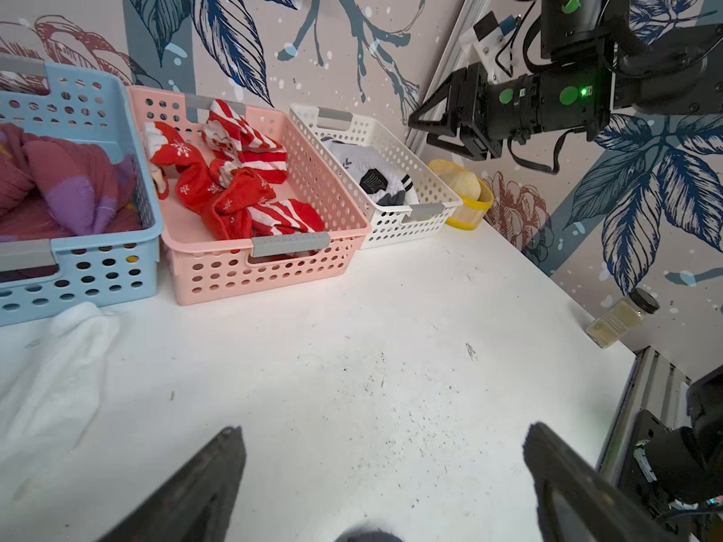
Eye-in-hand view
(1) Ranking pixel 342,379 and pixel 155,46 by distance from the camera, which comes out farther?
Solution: pixel 155,46
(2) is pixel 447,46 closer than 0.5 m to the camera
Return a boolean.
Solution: false
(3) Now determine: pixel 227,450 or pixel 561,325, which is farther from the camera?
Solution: pixel 561,325
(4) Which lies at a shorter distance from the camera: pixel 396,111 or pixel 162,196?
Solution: pixel 162,196
